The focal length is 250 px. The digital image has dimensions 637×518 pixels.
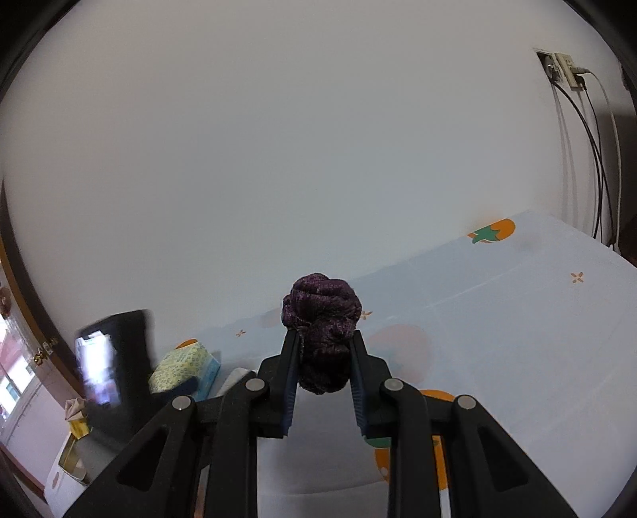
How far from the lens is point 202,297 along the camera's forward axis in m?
0.41

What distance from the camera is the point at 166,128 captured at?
270mm

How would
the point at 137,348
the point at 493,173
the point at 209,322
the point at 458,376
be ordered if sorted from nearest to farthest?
the point at 137,348 → the point at 458,376 → the point at 493,173 → the point at 209,322

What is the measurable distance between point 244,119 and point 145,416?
0.34m

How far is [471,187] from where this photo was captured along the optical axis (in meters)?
0.31

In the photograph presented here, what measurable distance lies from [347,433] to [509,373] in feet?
0.46

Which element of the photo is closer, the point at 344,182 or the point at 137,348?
the point at 137,348

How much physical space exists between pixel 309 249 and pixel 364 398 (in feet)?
0.99

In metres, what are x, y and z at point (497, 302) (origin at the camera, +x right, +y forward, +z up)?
(0.183, 0.204, -0.029)

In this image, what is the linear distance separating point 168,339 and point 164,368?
0.24 m

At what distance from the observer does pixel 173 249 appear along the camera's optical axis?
36.6 centimetres

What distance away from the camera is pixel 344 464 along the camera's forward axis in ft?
0.47

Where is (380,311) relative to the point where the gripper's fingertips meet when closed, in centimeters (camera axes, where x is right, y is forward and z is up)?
(7.1, 15.9, -0.8)

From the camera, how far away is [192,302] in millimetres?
416

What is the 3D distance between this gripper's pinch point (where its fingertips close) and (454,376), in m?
0.12

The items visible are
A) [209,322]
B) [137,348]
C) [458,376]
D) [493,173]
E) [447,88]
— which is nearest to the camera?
[137,348]

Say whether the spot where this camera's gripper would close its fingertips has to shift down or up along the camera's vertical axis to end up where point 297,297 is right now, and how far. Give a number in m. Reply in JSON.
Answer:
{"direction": "up", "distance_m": 0.026}

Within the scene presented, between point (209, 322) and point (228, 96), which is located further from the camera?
point (209, 322)

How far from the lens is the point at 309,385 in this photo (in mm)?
108

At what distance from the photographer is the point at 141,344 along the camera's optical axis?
10.0 cm

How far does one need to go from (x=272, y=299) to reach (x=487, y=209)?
390 mm

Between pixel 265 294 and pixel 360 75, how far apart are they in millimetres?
368

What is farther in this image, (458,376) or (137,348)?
(458,376)

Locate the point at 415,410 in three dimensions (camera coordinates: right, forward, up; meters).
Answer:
(0.029, 0.062, -0.041)

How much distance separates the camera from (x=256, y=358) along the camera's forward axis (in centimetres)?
30.9

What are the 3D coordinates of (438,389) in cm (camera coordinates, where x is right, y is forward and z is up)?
(9.5, 16.6, -9.2)

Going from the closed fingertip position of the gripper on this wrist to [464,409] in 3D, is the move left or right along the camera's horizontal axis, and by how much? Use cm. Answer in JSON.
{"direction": "right", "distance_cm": 4.5}
